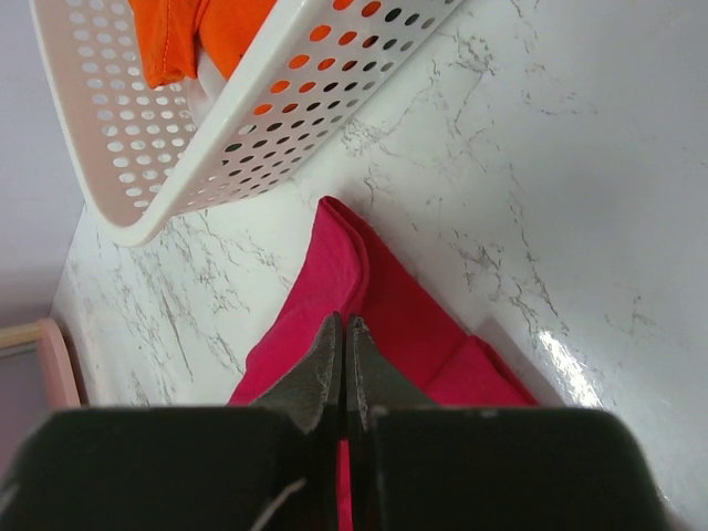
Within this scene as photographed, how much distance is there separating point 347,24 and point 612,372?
141 mm

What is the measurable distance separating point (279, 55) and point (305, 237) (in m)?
0.139

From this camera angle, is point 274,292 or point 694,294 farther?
point 274,292

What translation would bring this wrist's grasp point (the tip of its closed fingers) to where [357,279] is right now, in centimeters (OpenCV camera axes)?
(0.4, -1.5, 3.4)

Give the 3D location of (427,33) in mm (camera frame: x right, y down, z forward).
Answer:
(29, -88, 162)

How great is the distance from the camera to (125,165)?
24.7cm

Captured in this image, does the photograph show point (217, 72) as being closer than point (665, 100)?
No

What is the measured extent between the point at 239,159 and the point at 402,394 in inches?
5.10

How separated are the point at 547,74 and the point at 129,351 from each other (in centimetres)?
50.1

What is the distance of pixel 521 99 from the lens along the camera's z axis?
154 mm

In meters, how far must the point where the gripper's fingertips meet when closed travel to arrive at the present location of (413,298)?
0.051

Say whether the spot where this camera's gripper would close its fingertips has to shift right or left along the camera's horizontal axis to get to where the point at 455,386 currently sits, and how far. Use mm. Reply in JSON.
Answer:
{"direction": "right", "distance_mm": 45}

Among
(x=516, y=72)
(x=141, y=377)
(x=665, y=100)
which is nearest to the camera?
(x=665, y=100)

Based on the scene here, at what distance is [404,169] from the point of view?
19.4 cm

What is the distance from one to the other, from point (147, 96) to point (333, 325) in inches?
8.81

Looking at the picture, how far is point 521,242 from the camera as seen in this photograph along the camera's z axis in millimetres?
161

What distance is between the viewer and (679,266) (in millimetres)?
128

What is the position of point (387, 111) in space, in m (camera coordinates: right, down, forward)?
(0.016, -0.070, 0.196)

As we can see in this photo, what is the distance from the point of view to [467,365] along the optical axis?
0.580ft

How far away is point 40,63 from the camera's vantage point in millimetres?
350

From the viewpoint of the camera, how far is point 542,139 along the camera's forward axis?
151mm

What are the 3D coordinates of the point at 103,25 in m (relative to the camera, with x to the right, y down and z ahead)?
(-0.157, -0.151, 0.269)

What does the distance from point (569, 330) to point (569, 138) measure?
0.218 feet

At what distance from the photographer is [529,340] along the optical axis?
0.539 feet

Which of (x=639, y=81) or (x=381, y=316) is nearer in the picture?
(x=639, y=81)

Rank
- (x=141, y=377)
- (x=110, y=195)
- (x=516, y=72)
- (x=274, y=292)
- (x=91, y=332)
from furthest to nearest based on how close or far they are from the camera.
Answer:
1. (x=91, y=332)
2. (x=141, y=377)
3. (x=274, y=292)
4. (x=110, y=195)
5. (x=516, y=72)

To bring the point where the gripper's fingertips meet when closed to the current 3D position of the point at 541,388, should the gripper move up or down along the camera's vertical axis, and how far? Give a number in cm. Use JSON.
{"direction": "down", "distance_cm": 2.6}
